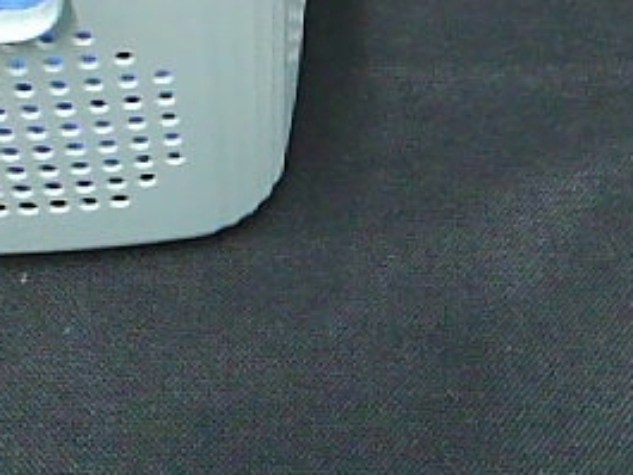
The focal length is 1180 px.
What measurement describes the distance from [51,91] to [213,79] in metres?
0.048

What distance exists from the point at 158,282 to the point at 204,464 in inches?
2.74

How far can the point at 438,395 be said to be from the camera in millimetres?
390

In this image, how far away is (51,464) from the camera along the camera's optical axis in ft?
1.238

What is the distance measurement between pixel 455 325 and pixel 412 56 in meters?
0.126

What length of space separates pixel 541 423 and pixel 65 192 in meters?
0.169

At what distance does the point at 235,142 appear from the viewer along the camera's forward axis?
381 mm

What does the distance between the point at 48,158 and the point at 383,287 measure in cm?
12.4

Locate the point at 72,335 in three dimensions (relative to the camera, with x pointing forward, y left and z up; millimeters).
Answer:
(404, 83, -33)

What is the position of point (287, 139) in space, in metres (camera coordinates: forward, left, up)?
(0.451, 0.011, 0.038)

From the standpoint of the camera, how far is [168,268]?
1.376ft

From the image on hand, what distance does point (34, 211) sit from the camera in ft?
1.281

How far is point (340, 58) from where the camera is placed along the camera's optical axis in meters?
0.476

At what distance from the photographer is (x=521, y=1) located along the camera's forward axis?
494 mm

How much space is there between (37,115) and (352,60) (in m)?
0.165

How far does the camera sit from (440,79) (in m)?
0.469

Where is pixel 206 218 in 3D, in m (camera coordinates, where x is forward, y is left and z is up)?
(0.411, 0.038, 0.007)

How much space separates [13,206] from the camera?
0.388 m
